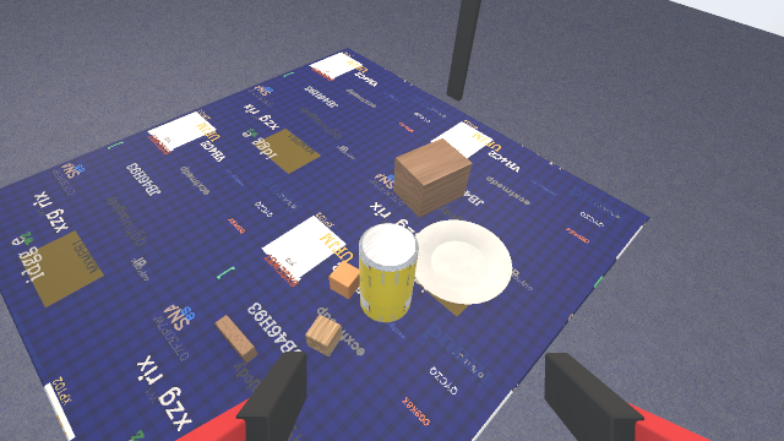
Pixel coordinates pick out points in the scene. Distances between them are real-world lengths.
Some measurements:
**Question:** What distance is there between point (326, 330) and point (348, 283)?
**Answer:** About 67mm

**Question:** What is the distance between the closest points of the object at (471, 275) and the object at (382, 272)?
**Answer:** About 15mm

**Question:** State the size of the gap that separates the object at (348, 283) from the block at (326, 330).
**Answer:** About 47mm

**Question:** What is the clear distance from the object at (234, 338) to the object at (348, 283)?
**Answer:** About 119mm

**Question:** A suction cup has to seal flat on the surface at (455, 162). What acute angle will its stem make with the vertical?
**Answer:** About 1°

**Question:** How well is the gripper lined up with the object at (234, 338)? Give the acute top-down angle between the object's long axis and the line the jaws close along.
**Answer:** About 43°

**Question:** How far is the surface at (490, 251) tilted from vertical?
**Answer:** About 68°

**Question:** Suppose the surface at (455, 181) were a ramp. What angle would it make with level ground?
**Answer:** About 90°

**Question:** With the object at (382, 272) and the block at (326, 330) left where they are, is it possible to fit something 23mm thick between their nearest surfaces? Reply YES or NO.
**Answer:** YES

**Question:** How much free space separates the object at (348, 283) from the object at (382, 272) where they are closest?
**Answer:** About 8mm

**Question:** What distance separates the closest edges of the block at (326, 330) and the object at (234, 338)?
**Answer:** About 58mm

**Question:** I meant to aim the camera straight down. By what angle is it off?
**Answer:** About 41°

